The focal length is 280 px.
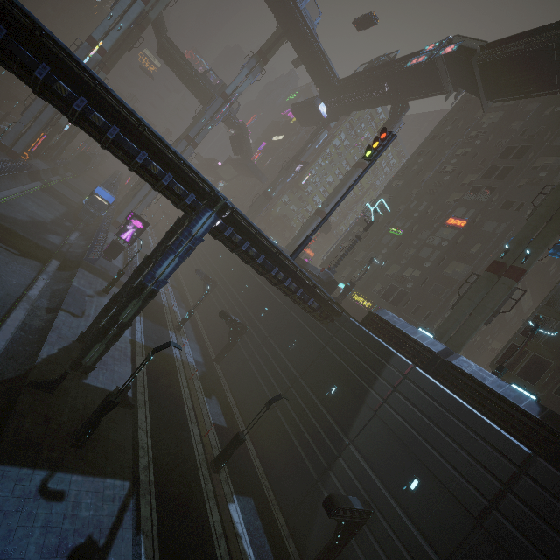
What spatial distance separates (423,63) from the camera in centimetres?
3061

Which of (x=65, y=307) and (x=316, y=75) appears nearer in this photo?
(x=65, y=307)

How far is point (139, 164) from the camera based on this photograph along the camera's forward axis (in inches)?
496

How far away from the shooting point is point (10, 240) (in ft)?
75.9

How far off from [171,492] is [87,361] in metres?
7.82

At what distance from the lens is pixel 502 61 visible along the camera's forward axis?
2481 centimetres

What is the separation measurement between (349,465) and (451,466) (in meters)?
5.16

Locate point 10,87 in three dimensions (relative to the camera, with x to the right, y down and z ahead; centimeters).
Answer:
(-5372, -3835, 5591)

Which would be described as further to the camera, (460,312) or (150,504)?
(460,312)

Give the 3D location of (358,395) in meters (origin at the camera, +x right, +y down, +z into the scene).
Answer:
(4.95, 7.27, 17.69)

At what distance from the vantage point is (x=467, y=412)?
539 inches

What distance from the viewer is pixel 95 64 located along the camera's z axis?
37500 mm

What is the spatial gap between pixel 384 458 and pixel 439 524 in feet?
10.7

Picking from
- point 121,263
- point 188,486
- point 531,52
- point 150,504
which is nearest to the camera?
point 150,504

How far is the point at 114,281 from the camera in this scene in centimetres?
2422

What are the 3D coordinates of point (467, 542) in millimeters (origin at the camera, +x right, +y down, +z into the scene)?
(7750, 10858, 11562)

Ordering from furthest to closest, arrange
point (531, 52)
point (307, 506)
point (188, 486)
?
point (531, 52) > point (307, 506) > point (188, 486)

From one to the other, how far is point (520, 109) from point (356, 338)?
39699 mm

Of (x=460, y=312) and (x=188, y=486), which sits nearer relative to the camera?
(x=188, y=486)

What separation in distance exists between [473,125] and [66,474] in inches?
2042

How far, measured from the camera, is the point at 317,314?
2134 centimetres

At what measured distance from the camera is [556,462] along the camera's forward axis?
11.4m

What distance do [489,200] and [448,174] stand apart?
294 inches
